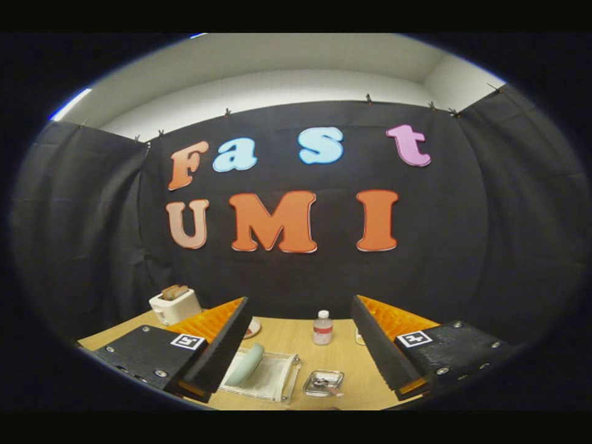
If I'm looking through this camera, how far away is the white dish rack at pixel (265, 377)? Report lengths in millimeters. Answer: approx. 368 mm
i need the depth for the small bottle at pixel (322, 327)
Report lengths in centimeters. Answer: approx. 49.5 cm
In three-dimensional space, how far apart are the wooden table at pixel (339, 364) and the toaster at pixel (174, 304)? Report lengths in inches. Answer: approx. 23.6 in
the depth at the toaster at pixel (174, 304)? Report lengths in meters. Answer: approx. 0.579 m
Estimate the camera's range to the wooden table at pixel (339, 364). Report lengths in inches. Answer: approx. 17.0 in
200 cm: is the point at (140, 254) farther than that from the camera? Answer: no
